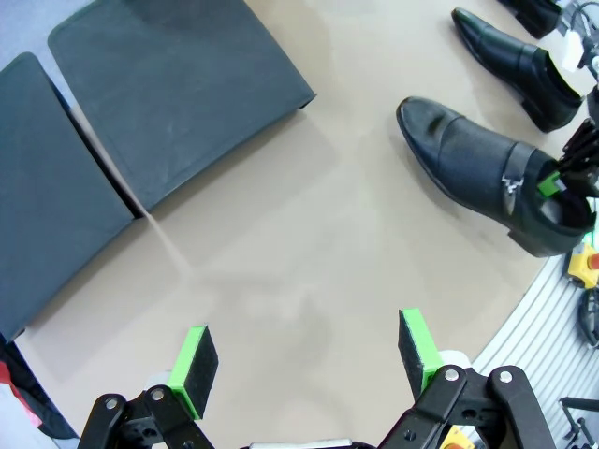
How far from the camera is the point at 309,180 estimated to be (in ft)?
1.29

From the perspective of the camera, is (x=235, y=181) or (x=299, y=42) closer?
(x=235, y=181)

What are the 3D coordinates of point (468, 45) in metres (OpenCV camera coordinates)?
(0.281, -0.311, 0.465)

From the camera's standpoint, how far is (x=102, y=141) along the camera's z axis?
11.36 inches

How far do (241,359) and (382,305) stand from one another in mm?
172

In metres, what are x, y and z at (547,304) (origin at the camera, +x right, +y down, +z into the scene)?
(0.515, 0.156, 0.566)

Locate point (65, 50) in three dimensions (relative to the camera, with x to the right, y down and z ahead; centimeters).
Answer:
(-25.2, -19.3, 26.4)

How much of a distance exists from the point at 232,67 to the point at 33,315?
33.4 cm

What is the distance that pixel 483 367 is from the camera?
52.6 centimetres

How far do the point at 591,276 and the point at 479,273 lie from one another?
1.313 feet

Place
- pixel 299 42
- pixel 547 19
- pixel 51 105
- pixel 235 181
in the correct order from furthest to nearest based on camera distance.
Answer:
1. pixel 547 19
2. pixel 299 42
3. pixel 235 181
4. pixel 51 105

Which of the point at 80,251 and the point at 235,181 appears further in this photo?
the point at 235,181

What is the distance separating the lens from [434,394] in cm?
8.2

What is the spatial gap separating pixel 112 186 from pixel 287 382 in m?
0.28

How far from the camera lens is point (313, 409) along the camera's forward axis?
0.35 metres

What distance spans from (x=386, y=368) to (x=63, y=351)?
38.8 cm

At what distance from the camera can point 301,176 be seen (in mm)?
394

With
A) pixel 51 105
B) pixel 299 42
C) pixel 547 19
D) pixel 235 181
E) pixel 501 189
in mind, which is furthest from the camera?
pixel 547 19

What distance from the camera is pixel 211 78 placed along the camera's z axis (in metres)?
0.32

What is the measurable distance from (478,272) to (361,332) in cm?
18.0

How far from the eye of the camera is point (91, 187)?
0.933 ft

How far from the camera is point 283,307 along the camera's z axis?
1.200ft
